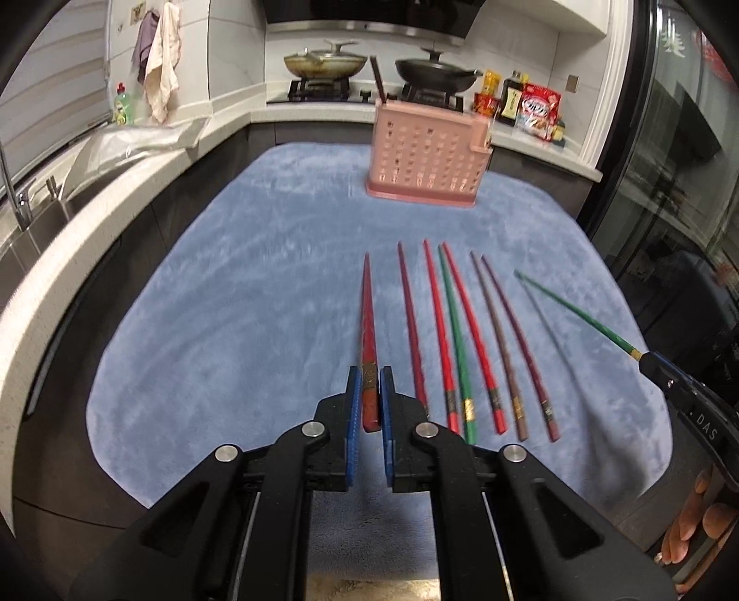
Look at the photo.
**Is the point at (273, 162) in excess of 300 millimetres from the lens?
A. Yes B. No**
A.

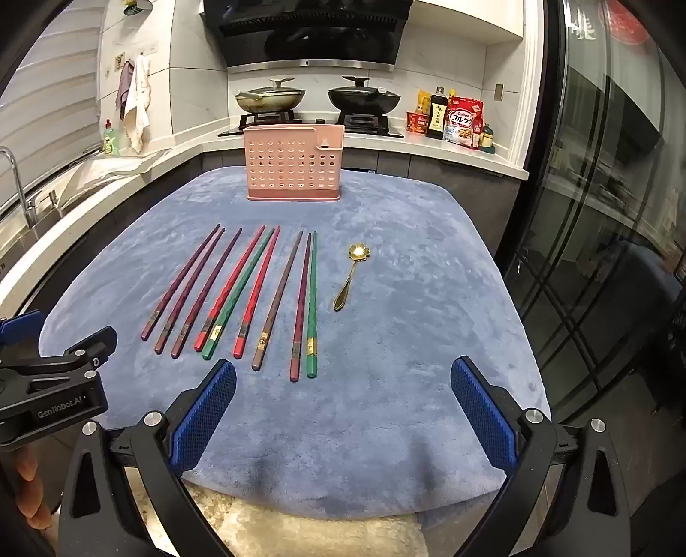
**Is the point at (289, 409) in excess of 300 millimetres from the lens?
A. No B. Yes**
A.

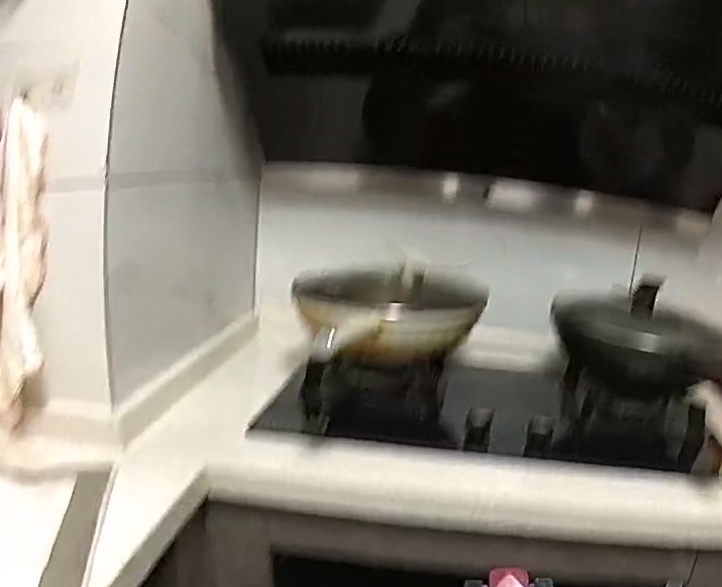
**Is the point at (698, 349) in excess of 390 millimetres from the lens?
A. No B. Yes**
B.

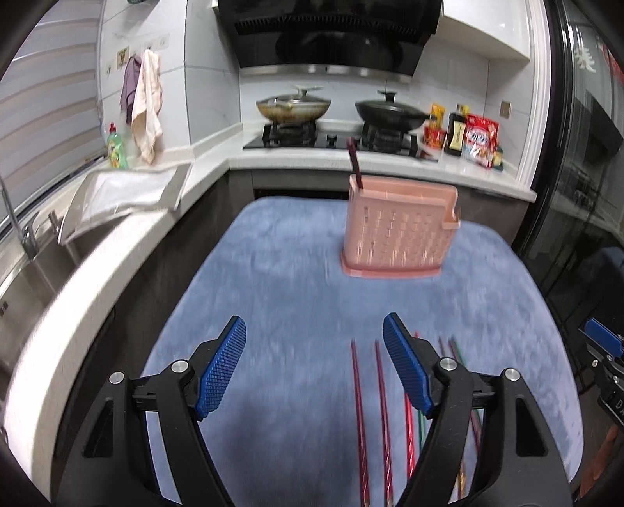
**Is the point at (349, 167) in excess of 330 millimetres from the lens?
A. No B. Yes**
B.

